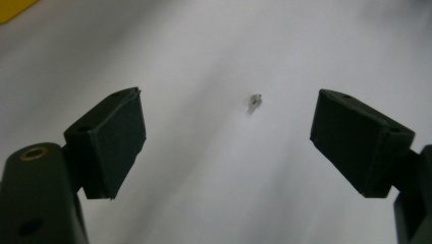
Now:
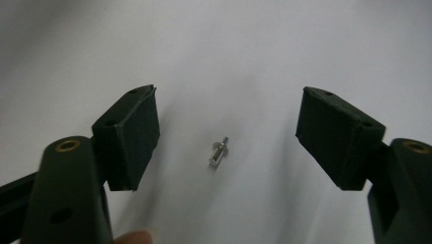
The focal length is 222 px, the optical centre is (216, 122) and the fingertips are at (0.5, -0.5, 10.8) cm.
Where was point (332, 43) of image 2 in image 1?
[336, 45]
